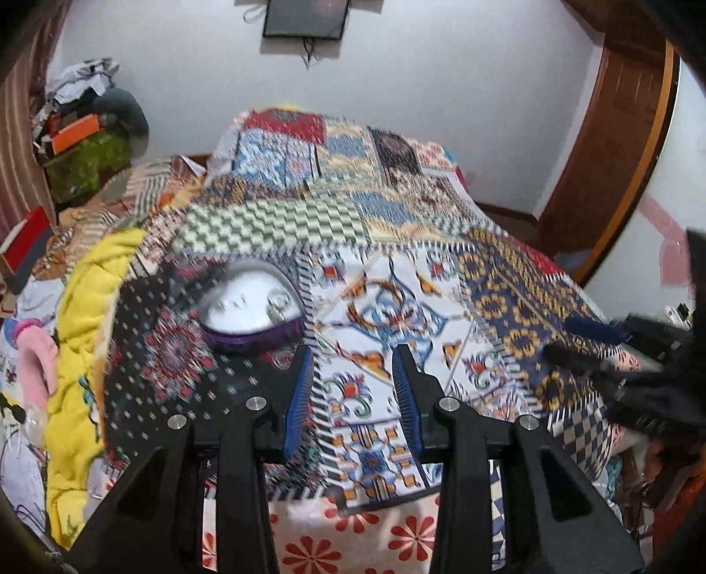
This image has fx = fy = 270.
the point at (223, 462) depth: 5 cm.
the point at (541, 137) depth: 147 cm.
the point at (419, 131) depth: 143 cm.
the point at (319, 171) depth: 61 cm.
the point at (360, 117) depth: 133 cm.
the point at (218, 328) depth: 21 cm.
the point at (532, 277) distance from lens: 32 cm.
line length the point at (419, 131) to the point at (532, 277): 144 cm.
